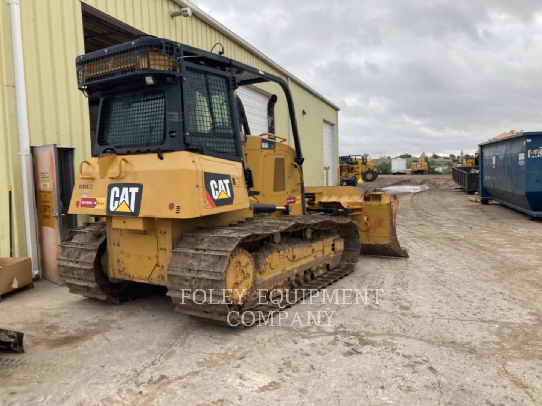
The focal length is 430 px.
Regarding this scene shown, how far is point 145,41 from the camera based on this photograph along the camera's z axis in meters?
4.24

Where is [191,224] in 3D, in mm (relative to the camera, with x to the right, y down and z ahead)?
(-876, 239, 4781)

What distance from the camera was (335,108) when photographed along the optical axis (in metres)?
26.3

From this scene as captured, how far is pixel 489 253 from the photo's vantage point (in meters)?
8.52

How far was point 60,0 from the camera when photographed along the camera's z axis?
7.31 metres

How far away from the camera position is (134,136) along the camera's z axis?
15.7ft

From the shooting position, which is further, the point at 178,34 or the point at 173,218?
the point at 178,34

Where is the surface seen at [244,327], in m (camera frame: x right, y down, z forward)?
(-0.28, 1.34, 4.62)

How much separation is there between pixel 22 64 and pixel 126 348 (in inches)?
196

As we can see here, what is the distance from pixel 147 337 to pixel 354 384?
87.3 inches

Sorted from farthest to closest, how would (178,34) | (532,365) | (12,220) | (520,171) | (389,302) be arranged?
(520,171) → (178,34) → (12,220) → (389,302) → (532,365)

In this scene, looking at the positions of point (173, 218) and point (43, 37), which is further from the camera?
point (43, 37)

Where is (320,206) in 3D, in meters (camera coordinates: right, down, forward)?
(0.95, 0.06, 8.21)

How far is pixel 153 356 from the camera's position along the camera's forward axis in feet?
13.2

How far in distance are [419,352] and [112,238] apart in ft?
11.4

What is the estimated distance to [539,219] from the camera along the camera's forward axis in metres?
13.0

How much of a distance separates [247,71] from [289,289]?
2.88 meters

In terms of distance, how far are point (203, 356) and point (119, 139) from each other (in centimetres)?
259

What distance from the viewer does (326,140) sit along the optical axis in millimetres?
25438

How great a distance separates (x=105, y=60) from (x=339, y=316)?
12.6ft

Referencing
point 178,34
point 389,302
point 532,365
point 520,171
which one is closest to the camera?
point 532,365

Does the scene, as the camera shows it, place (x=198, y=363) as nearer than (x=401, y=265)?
Yes

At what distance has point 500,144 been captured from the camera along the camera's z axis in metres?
15.2
